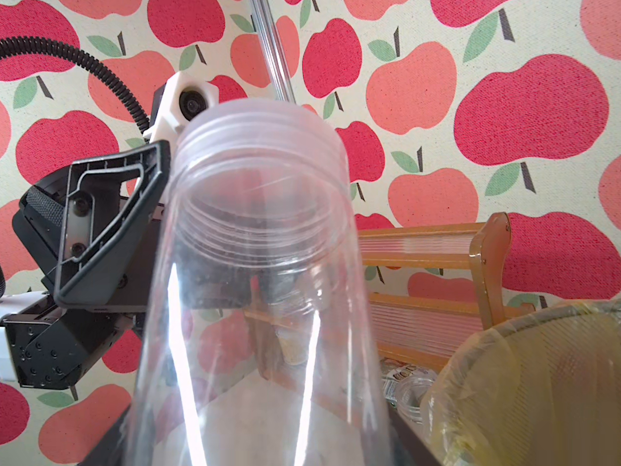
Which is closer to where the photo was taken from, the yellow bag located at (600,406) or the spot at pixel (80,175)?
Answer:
The spot at pixel (80,175)
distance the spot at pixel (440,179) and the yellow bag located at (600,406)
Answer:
418 millimetres
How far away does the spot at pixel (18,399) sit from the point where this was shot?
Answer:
595 millimetres
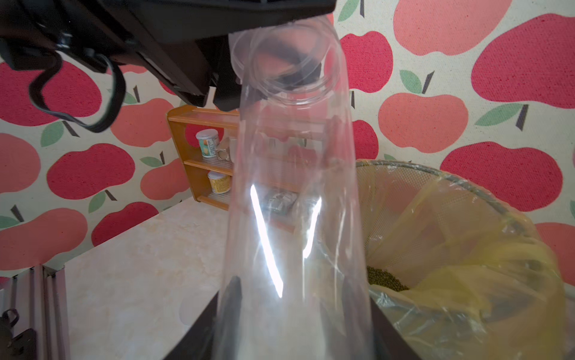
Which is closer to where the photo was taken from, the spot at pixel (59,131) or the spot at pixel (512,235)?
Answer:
The spot at pixel (512,235)
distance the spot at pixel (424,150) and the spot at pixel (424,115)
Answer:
82 millimetres
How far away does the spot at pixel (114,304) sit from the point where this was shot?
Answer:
456 millimetres
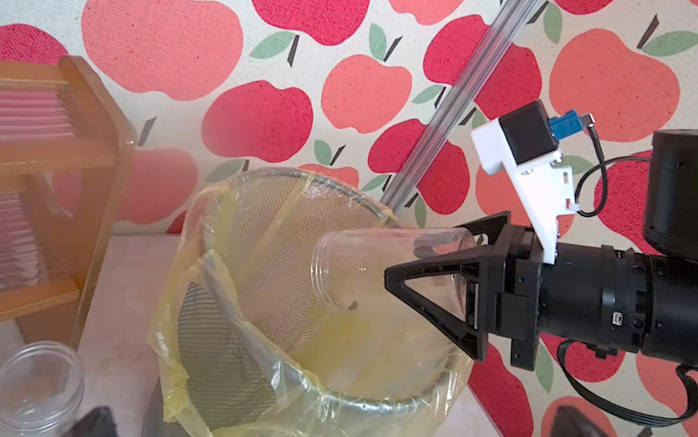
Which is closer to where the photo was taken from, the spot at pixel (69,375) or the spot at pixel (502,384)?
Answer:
The spot at pixel (69,375)
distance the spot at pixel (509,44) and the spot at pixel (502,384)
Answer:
561 millimetres
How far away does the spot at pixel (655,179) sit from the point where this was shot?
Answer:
240 millimetres
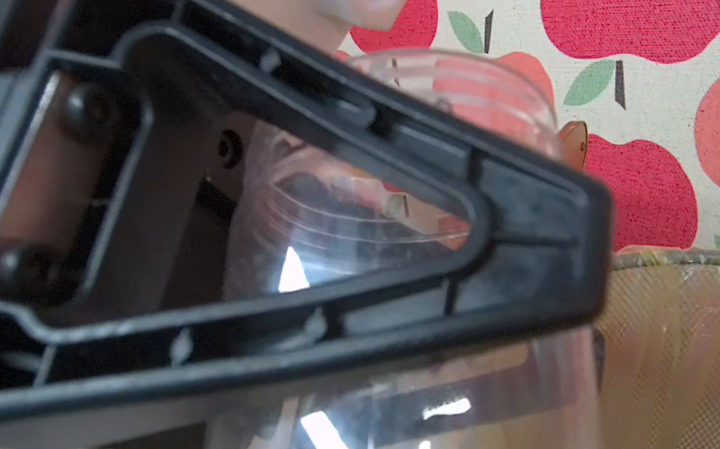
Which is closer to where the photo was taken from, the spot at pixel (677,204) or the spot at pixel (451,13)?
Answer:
The spot at pixel (677,204)
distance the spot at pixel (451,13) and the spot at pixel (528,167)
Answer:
672 millimetres
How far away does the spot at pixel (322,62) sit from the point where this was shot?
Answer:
64 millimetres
